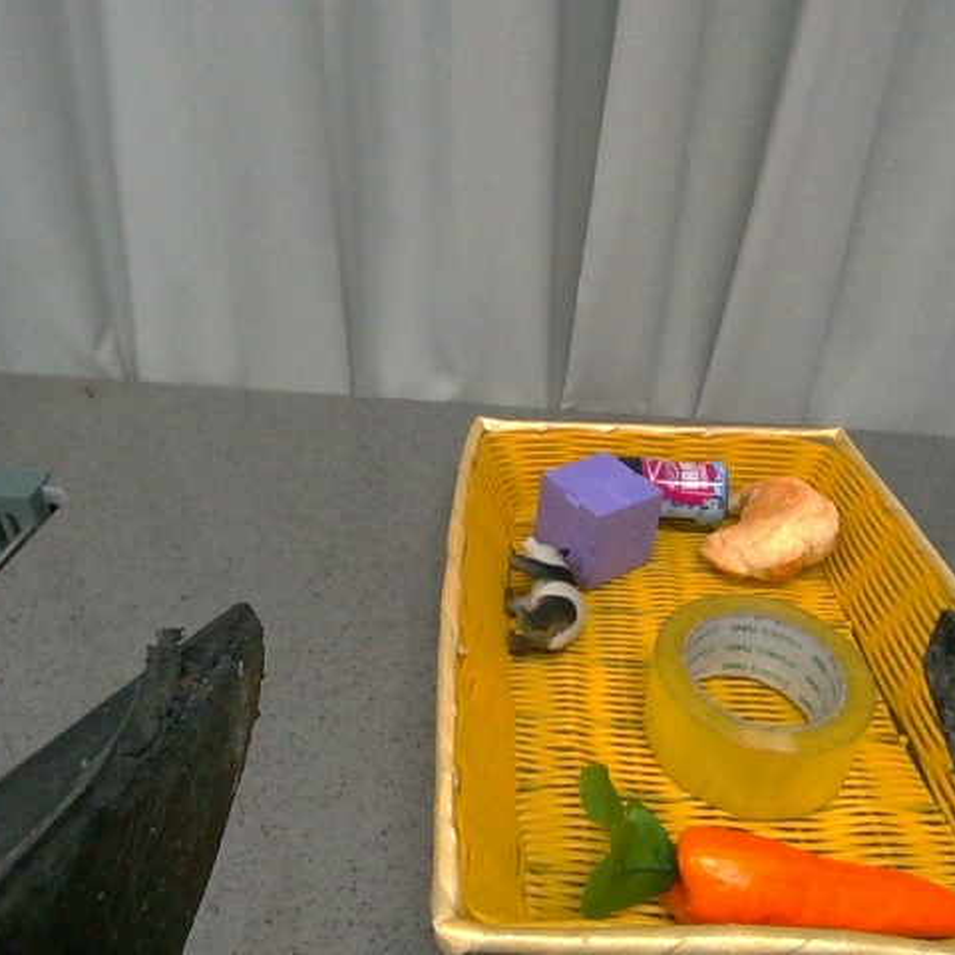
Operator: For someone behind the camera facing the same way, is the tape on their right-hand side?
a: no
b: yes
Robot: b
Operator: Would the tape mostly fit inside a crop of the image's right half?
a: yes
b: no
Robot: a
